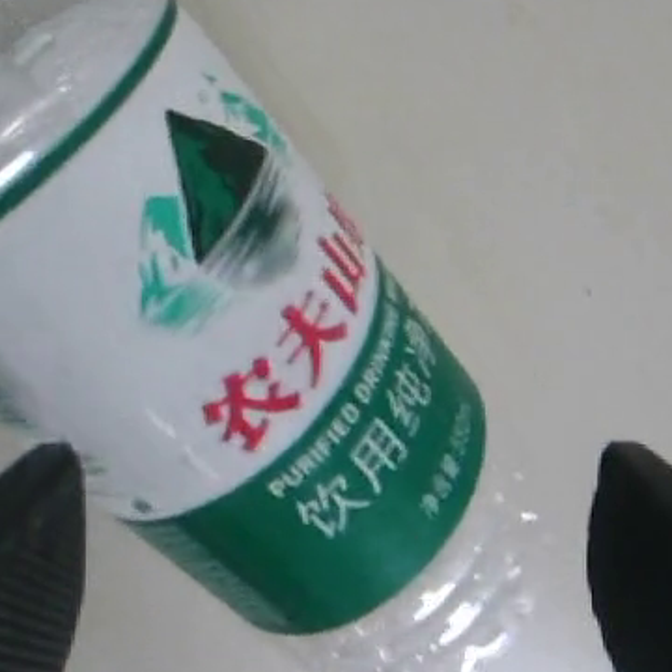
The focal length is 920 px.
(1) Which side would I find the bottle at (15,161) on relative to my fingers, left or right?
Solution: left
